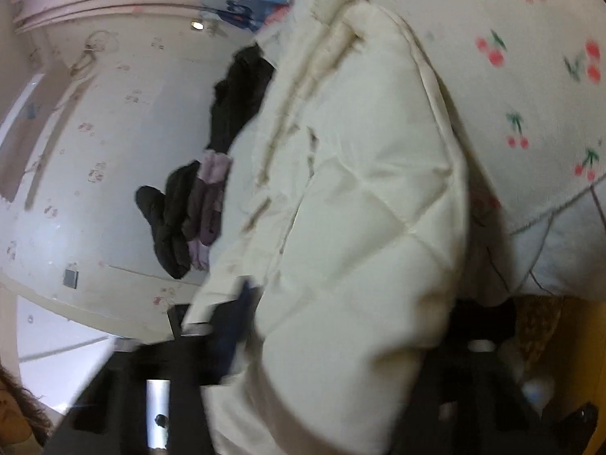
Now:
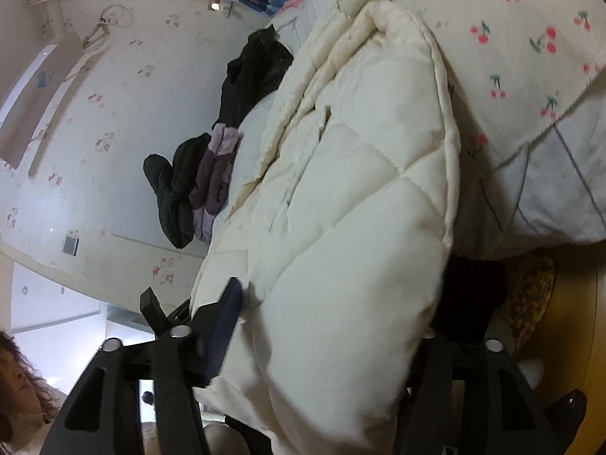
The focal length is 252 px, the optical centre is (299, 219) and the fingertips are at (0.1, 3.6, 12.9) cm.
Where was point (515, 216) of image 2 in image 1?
[526, 280]
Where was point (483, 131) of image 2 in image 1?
[493, 192]
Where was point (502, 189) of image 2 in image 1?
[512, 256]
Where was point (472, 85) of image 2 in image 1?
[483, 126]
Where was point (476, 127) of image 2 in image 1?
[485, 186]
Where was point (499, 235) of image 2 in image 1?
[505, 294]
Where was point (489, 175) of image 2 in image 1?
[498, 242]
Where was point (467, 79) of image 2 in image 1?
[476, 117]
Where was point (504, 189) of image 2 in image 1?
[515, 256]
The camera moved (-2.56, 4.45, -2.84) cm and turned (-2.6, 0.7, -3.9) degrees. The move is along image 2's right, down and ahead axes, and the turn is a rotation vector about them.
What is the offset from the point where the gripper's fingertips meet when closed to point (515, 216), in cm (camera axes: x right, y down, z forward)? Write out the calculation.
Same point in image 1: (526, 280)
Lens distortion: too large to triangulate
Estimated depth ~ 13.5 cm
Right of the camera ~ 16.1 cm
Down from the camera ~ -0.2 cm
From the fingertips = (right, down, depth) - fingertips = (16.1, -0.2, 13.5) - (0.1, 3.6, 12.9) = (16.0, -3.8, 0.6) cm
Would the fingertips close on that exact spot? no
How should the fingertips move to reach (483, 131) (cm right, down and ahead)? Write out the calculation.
Same point in image 1: (493, 192)
Lens distortion: too large to triangulate
Estimated depth ~ 12.0 cm
Right of the camera ~ 11.7 cm
Down from the camera ~ -5.5 cm
From the fingertips = (right, down, depth) - fingertips = (11.7, -5.5, 12.0) - (0.1, 3.6, 12.9) = (11.6, -9.1, -0.9) cm
Would the fingertips close on that exact spot? no
